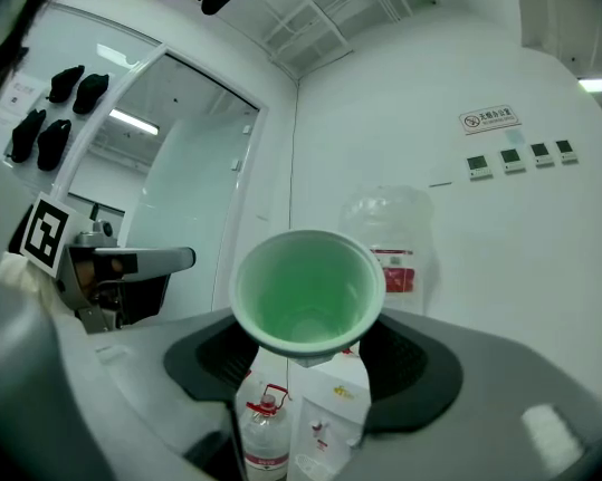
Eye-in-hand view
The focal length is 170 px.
Relative to the camera, the spot at pixel (175,284) sits at a depth of 37.7 in.
Given the spot at pixel (180,194) and the spot at pixel (323,184), the farther one from the lens is the spot at pixel (180,194).
Of the two, the spot at pixel (418,169) and the spot at pixel (302,143), the one nearest the camera is the spot at pixel (418,169).
Comparing the spot at pixel (363,150) and the spot at pixel (399,356), the smaller distance from the camera belongs to the spot at pixel (399,356).
The distance separating the spot at pixel (180,194) and the spot at pixel (399,356) is roughly 54.7 in.
